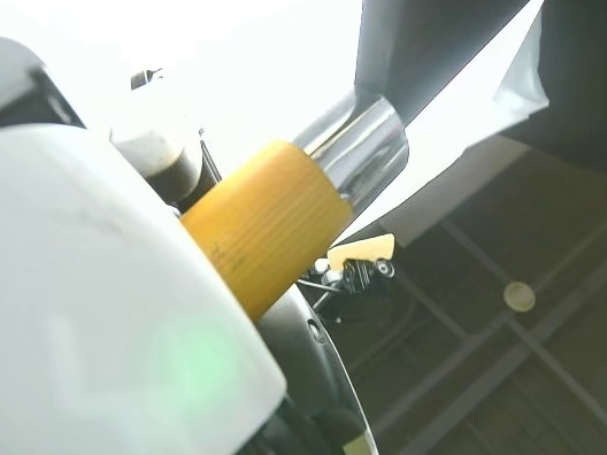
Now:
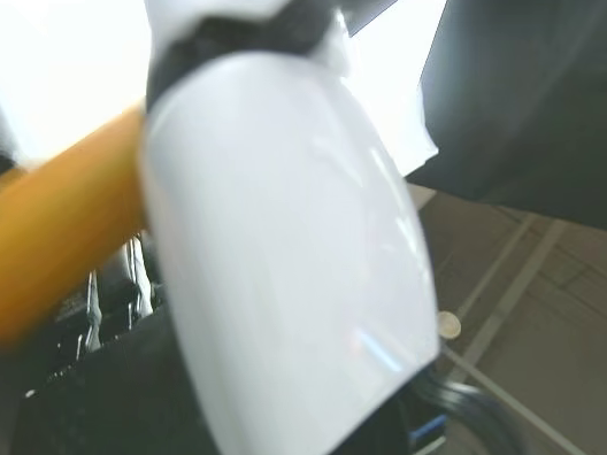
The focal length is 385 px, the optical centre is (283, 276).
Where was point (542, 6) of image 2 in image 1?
out of view
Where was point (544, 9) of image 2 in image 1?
out of view
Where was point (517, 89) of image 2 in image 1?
out of view
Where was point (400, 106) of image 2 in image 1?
[507, 45]
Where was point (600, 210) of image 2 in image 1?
out of view
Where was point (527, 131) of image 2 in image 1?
out of view
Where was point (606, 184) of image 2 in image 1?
out of view
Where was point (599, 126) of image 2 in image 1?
out of view
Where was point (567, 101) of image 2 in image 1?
out of view
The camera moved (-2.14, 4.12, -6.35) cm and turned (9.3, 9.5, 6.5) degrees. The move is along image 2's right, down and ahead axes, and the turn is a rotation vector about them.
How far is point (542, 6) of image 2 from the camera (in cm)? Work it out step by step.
Same point in image 1: out of view, so can't triangulate
Depth ~ 67.9 cm
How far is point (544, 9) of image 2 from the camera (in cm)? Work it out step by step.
Same point in image 1: out of view, so can't triangulate
Depth ~ 68.3 cm
